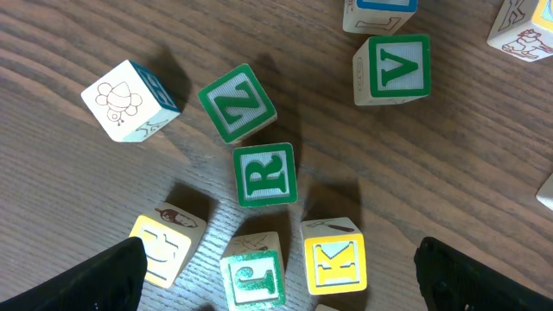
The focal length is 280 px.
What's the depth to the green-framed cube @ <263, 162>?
13.8 centimetres
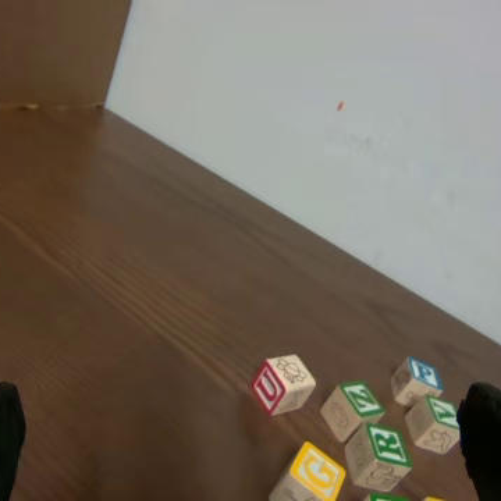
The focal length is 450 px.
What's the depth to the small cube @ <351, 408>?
32.7 centimetres
